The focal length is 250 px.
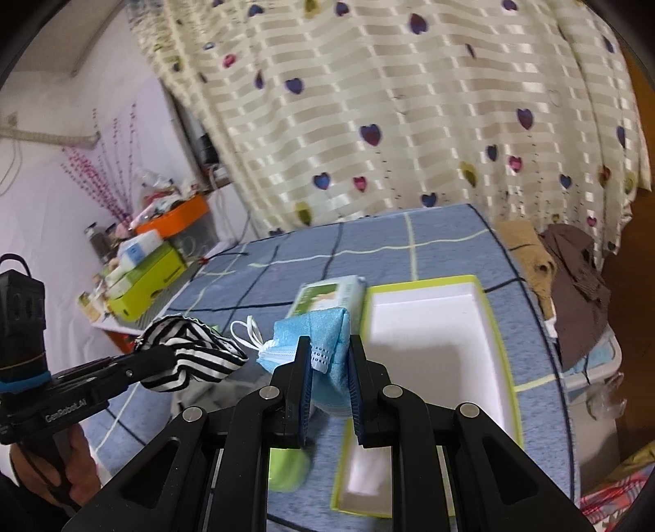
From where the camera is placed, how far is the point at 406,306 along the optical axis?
340mm

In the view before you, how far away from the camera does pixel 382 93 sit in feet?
1.544

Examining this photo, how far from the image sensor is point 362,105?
1.732 feet

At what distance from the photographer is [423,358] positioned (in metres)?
0.267

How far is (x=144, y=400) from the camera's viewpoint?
330mm

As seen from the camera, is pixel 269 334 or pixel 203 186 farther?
pixel 203 186

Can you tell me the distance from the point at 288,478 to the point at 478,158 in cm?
72.0

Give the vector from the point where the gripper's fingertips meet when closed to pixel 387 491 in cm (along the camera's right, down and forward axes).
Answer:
(5.2, 15.2, 2.9)

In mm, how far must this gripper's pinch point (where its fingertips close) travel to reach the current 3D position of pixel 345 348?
18

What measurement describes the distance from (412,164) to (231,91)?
0.564 m

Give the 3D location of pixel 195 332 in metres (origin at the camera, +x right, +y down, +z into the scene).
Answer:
(-0.109, 0.045, 0.186)

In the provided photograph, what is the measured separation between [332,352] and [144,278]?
0.755 m

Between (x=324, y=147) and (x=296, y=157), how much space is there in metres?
0.079

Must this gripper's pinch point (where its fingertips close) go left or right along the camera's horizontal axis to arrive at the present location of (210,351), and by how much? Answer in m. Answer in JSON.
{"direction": "left", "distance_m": 0.087}

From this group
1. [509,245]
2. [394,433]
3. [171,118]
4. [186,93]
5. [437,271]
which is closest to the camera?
[394,433]

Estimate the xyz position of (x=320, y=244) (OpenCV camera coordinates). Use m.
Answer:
(-0.014, -0.078, 0.589)

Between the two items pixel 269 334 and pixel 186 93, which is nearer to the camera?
pixel 269 334

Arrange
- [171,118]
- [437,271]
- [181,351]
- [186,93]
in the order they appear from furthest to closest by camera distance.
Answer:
[171,118], [186,93], [437,271], [181,351]

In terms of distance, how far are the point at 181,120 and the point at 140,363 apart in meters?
0.951

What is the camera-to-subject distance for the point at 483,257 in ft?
1.175

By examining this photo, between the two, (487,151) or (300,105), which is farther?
(300,105)

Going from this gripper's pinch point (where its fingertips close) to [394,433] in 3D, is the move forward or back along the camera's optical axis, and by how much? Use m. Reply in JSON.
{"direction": "back", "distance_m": 0.065}

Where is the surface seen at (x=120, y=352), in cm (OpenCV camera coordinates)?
(-105.3, 38.0, 91.8)

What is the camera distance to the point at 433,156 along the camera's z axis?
0.554 m

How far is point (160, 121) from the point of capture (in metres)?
0.663

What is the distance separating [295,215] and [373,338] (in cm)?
50.4

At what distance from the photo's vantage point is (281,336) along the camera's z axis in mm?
138
